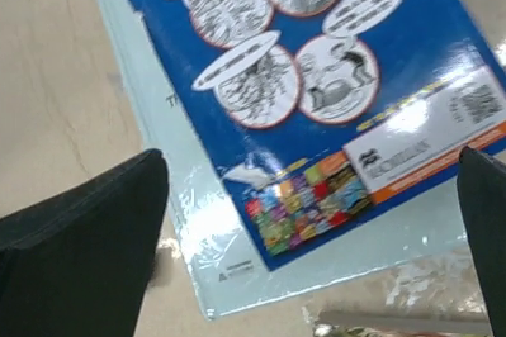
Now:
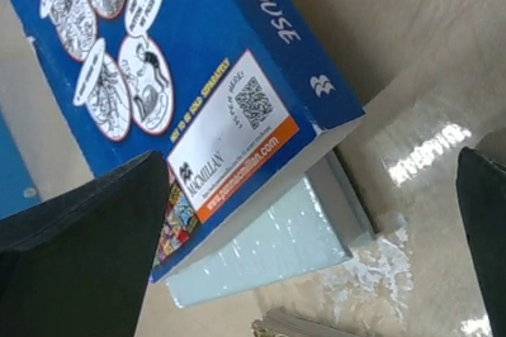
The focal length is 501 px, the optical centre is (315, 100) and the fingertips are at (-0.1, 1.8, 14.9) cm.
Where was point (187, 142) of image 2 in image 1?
[380, 132]
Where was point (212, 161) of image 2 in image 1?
[413, 148]
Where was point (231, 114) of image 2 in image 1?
[451, 111]
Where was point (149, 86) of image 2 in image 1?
[340, 81]
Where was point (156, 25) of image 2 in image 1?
[373, 32]
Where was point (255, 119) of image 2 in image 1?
[478, 116]
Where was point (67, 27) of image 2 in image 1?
[213, 13]
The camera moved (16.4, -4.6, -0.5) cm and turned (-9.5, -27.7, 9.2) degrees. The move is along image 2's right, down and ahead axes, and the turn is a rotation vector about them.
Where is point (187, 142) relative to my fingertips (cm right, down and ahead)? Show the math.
Same point in image 1: (380, 132)
Lens distortion: small
Corrected for the turn = (380, 132) rotated by (9.5, 27.7, -9.2) degrees = (666, 9)
Disparity in x = 666 - 187 = 479 px
Pixels from centre = 666 - 315 = 351 px
Depth = (focal length * move right - pixels from centre * move ahead) / disparity = (501 * 16.4 - 351 * (-0.5)) / 479 = (8216.4 - (-175.5)) / 479 = 8391.9 / 479 = 17.5 cm
Right of the camera = (x - centre x) * depth / focal length = (187 - 315) * 17.5 / 501 = -4.5 cm
Down from the camera = (y - centre y) * depth / focal length = (142 - 100) * 17.5 / 501 = 1.5 cm
From the fingertips = (right, down, depth) - fingertips = (-4.5, 1.5, 17.5) - (-0.1, 1.8, 14.9) = (-4.4, -0.3, 2.6) cm
Between the fingers? no
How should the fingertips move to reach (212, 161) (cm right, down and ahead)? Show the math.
Same point in image 1: (413, 148)
Lens distortion: small
Corrected for the turn = (413, 148) rotated by (9.5, 27.7, -9.2) degrees = (718, 21)
Disparity in x = 718 - 212 = 506 px
Pixels from centre = 718 - 315 = 403 px
Depth = (focal length * move right - pixels from centre * move ahead) / disparity = (501 * 16.4 - 403 * (-0.5)) / 506 = (8216.4 - (-201.5)) / 506 = 8417.9 / 506 = 16.6 cm
Right of the camera = (x - centre x) * depth / focal length = (212 - 315) * 16.6 / 501 = -3.4 cm
Down from the camera = (y - centre y) * depth / focal length = (161 - 100) * 16.6 / 501 = 2.0 cm
From the fingertips = (right, down, depth) - fingertips = (-3.4, 2.0, 16.6) - (-0.1, 1.8, 14.9) = (-3.3, 0.2, 1.7) cm
Between the fingers? maybe
